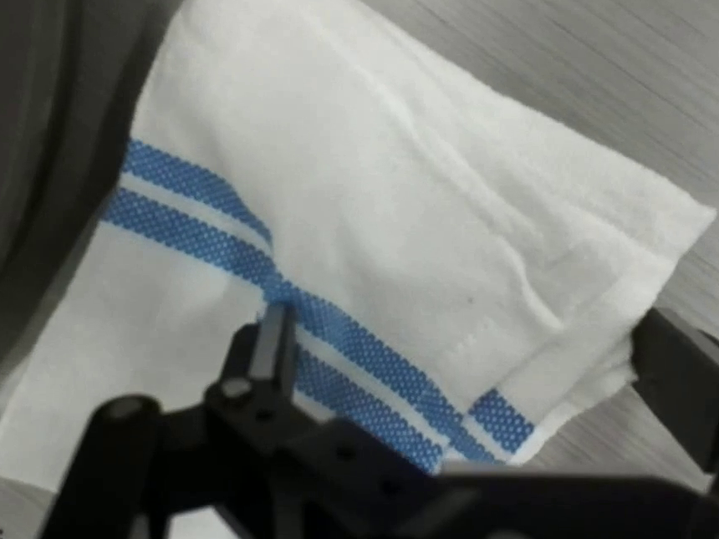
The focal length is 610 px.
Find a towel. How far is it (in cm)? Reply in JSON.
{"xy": [349, 187], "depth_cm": 15.1}
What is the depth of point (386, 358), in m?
0.157
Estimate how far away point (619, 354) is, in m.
0.159
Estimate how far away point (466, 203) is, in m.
0.150
